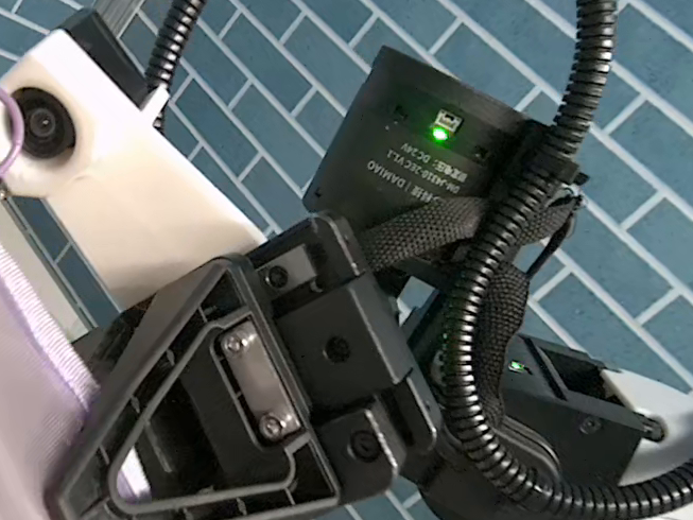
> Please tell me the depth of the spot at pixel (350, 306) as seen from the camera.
approximately 0.169 m
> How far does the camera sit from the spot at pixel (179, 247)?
approximately 0.185 m
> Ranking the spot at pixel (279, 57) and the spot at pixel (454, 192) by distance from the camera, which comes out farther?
the spot at pixel (279, 57)
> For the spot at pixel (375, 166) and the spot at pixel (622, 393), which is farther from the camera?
the spot at pixel (622, 393)
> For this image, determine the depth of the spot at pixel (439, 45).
approximately 0.712 m
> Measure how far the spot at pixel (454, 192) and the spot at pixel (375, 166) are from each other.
approximately 0.025 m
